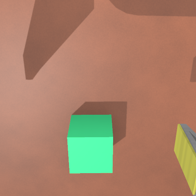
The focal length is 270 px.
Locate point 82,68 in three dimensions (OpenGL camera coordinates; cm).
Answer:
(-1.0, 2.0, -18.3)

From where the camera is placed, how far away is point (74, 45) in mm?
177

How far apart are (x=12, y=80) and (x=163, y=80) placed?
103mm

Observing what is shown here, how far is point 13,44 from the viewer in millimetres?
177

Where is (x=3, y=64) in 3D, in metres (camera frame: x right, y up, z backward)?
(-0.063, 0.022, -0.183)

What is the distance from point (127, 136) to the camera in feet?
0.679

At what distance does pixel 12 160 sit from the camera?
0.712 ft

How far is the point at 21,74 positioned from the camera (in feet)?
0.610

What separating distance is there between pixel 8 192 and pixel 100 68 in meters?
0.135

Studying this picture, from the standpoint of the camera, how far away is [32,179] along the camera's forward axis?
0.740 feet

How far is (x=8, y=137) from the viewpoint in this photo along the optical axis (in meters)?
0.208

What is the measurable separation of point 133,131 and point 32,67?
8.7cm

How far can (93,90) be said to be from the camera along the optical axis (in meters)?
0.191
